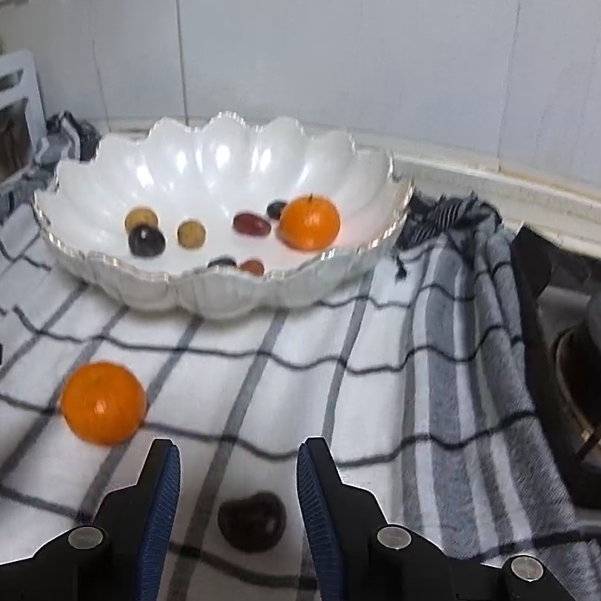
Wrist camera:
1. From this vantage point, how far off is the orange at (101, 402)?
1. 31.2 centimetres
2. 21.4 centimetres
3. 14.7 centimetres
2
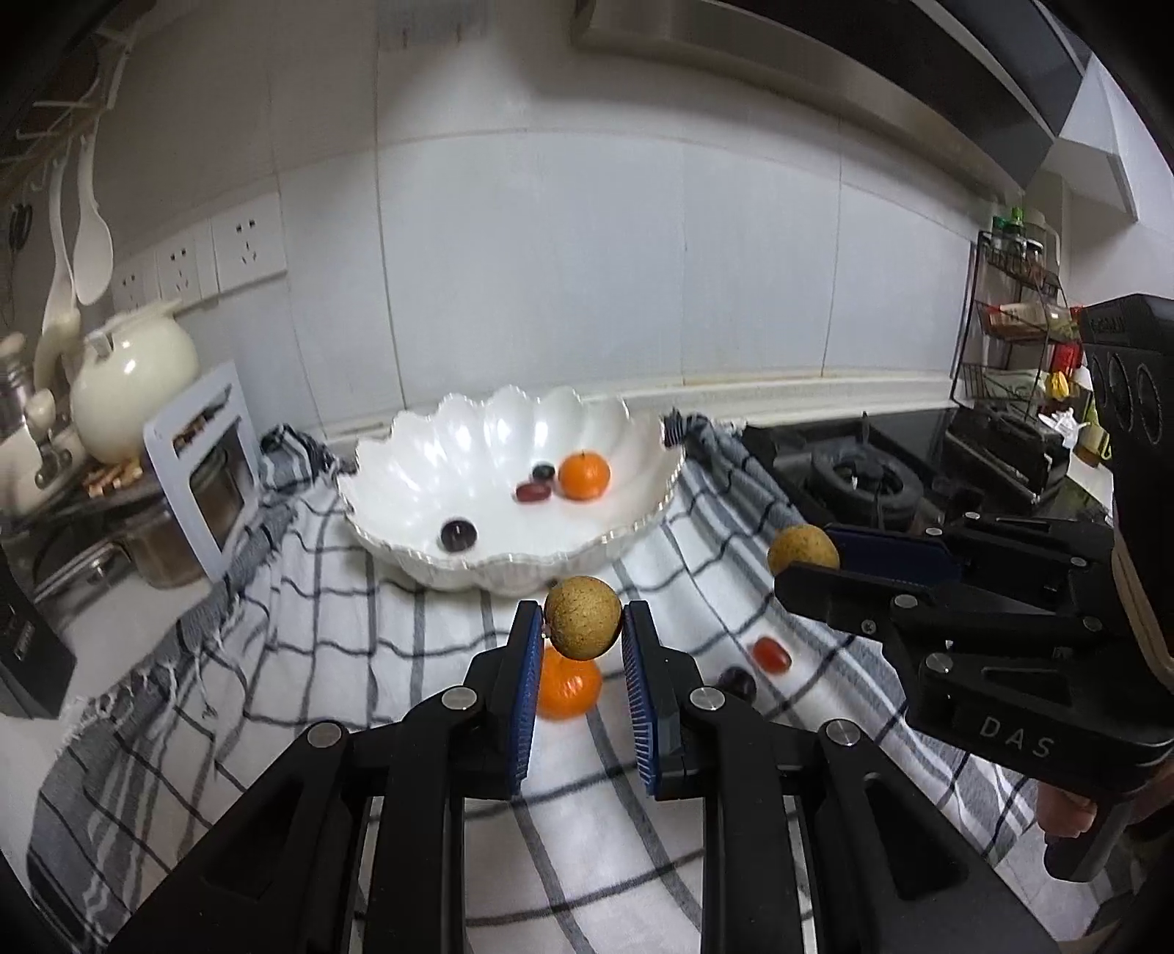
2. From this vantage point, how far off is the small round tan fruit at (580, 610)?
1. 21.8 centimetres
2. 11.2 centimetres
2
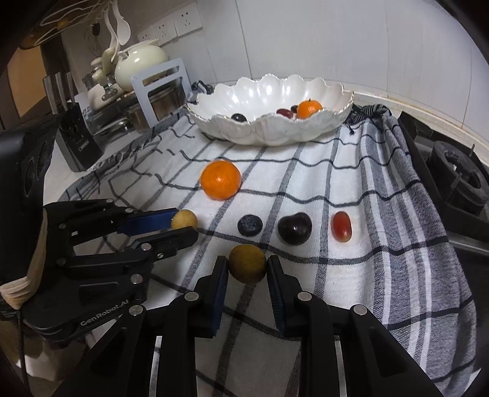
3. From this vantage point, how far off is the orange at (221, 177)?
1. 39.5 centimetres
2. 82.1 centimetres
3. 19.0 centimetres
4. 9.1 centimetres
3
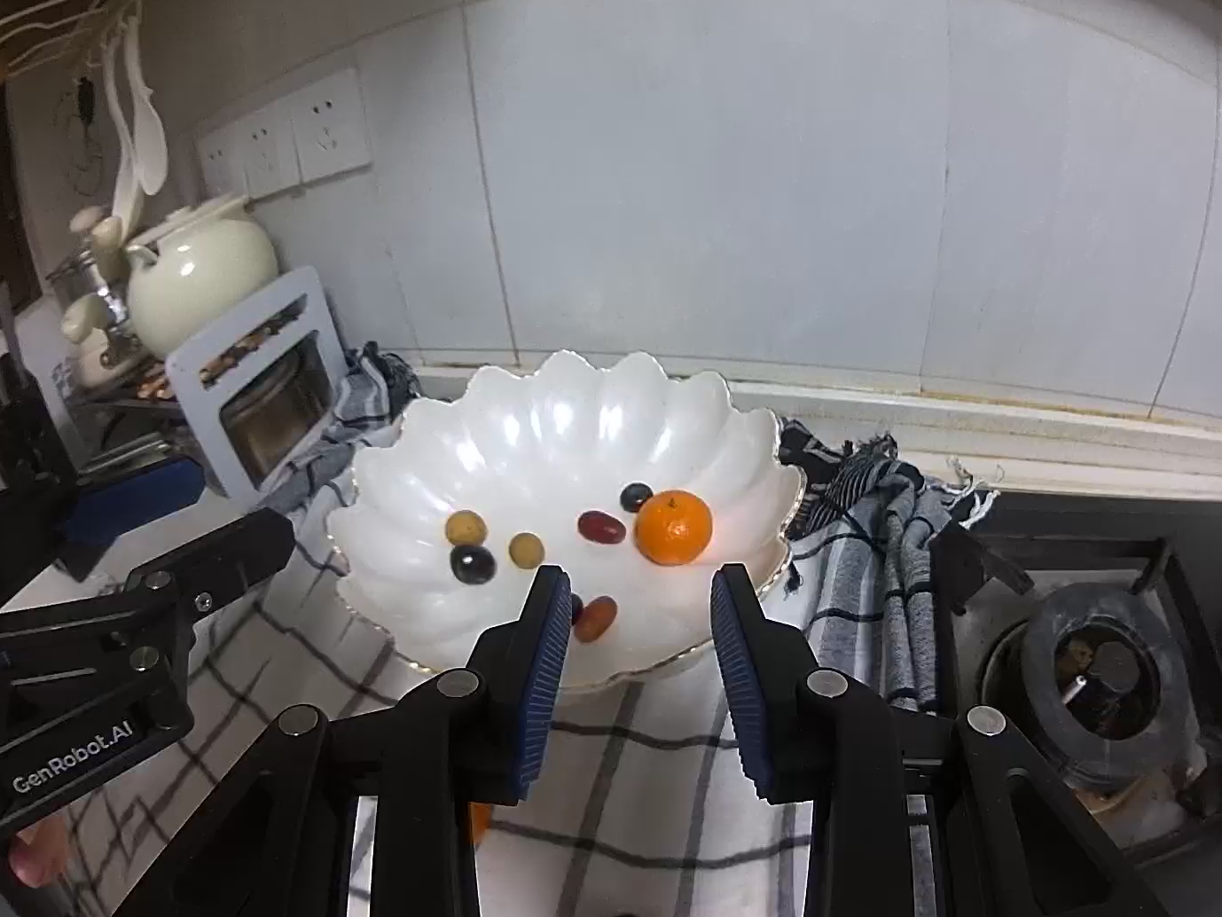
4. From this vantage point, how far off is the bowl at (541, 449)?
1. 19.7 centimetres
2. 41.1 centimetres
2
